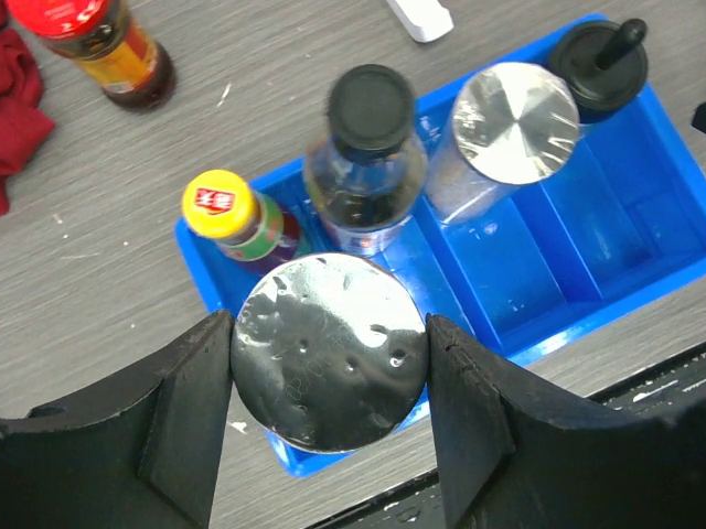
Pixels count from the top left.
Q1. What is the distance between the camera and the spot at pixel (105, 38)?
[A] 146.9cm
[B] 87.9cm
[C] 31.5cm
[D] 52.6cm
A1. [C]

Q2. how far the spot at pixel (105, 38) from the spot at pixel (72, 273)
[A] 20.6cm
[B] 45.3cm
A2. [A]

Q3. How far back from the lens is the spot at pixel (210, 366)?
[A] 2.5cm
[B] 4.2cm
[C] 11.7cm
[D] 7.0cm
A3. [C]

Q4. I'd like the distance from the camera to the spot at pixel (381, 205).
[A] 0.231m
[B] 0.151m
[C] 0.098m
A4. [A]

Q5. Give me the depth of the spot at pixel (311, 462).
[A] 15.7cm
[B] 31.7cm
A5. [B]

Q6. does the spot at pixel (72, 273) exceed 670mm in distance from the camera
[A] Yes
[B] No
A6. [B]

